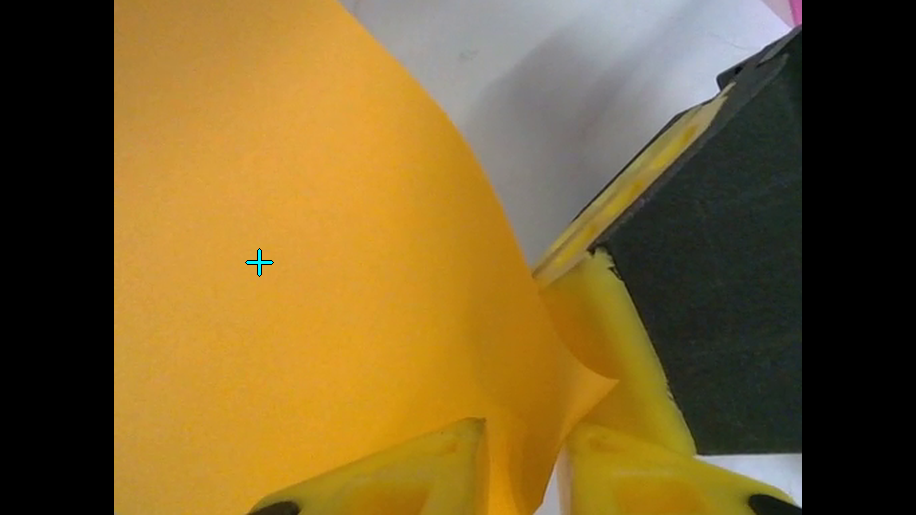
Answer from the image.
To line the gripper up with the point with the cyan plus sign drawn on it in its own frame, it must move 20 mm up.
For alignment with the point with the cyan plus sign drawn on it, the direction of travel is left.
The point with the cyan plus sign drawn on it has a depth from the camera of 114 mm.
